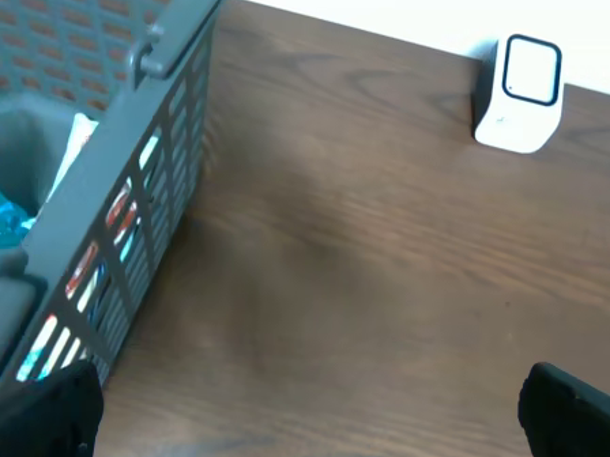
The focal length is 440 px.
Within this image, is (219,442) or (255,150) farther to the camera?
(255,150)

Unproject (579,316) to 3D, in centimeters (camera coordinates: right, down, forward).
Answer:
(29.4, 9.4, 46.8)

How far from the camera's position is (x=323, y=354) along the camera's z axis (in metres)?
0.407

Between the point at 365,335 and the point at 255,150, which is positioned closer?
the point at 365,335

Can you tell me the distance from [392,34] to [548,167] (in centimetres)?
27.6

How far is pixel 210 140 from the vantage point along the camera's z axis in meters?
0.493

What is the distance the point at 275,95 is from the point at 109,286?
0.357 meters

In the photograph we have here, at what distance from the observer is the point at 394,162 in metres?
0.521

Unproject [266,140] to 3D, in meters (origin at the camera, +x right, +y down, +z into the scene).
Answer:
(-0.044, -0.100, 0.505)

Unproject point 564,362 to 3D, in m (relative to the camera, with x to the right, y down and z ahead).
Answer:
(0.262, 0.136, 0.441)

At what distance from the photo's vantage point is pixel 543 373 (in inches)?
3.46

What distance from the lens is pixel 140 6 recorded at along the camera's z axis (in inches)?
12.79

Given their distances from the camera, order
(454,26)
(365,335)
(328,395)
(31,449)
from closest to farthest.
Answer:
(31,449)
(328,395)
(365,335)
(454,26)

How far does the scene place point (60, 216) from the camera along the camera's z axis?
0.142 meters

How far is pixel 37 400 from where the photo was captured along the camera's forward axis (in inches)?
3.05

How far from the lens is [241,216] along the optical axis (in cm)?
45.7

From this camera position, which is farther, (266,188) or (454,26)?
(454,26)

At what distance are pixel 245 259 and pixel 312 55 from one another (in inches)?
11.87

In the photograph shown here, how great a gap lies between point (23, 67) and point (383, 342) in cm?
42.5

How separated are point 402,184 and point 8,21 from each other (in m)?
0.405

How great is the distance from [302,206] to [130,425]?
0.850 feet

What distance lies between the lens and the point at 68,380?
88mm

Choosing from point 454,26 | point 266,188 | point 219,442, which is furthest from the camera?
point 454,26
